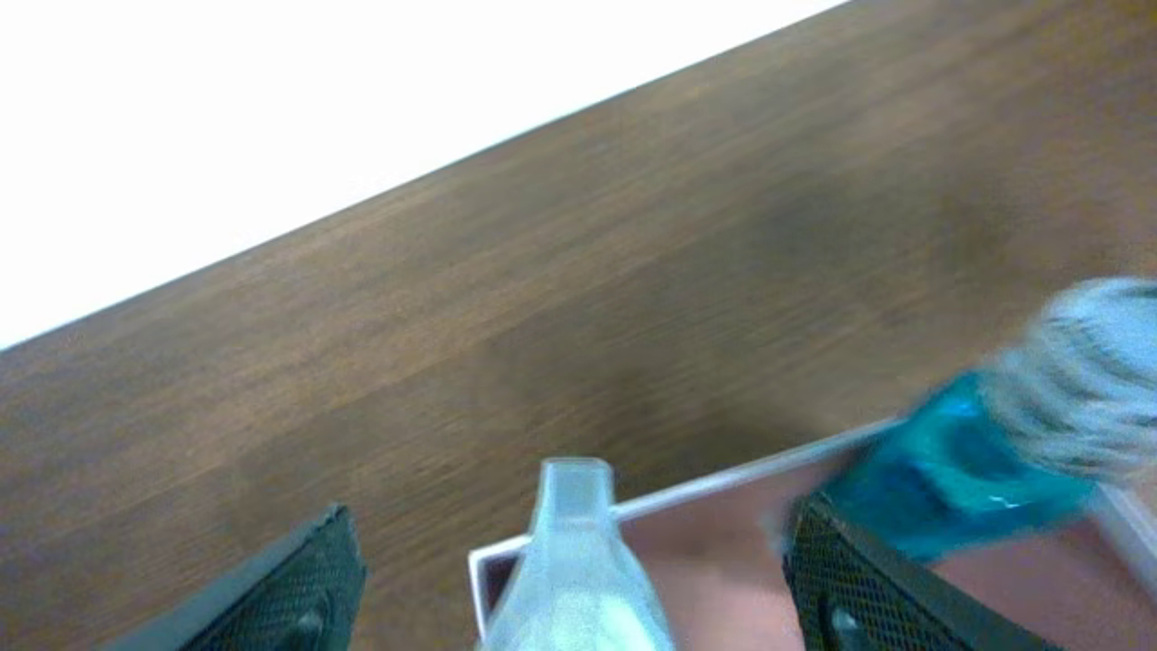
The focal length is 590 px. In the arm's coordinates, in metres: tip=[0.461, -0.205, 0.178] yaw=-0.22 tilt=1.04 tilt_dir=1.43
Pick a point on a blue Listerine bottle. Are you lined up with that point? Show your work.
Blue Listerine bottle: at (982, 472)
Going straight down, the gripper lands at: (627, 641)
Offset right in the image ≈ 0.090 m
Offset up in the image ≈ 0.022 m
Image right, in the arm's axes = (cos(yaw), sin(yaw)) = (cos(-0.22), sin(-0.22)) = (0.976, -0.218)
Image up, in the arm's axes = (-sin(yaw), cos(yaw)) = (0.218, 0.976)
Move = offset right × image right + offset up × image up = 0.090 × (0.976, -0.218) + 0.022 × (0.218, 0.976) = (0.093, 0.002) m
Goal = tip + move = (0.461, -0.205) + (0.093, 0.002) = (0.554, -0.203) m
Distance to move = √(0.093² + 0.002²) = 0.093 m
Lined up (within 0.02 m)? 0.093 ≥ 0.02, so no
